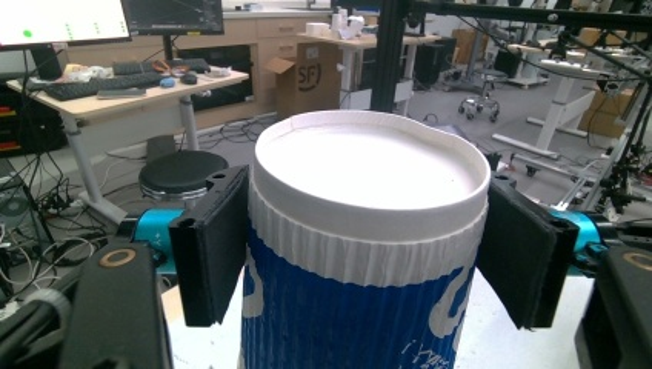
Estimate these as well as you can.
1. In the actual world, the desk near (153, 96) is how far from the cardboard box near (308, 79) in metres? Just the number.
1.51
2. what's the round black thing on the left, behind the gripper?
a stool seat
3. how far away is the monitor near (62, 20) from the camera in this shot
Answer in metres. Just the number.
1.27
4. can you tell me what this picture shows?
a gripper with black jaws is around a blue and white ribbed cylindrical container in a cluttered room with desks, monitors and cables.
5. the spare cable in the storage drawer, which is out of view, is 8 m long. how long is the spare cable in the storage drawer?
the spare cable is 8 m long.
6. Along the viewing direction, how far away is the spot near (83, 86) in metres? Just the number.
1.28
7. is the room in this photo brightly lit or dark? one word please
bright
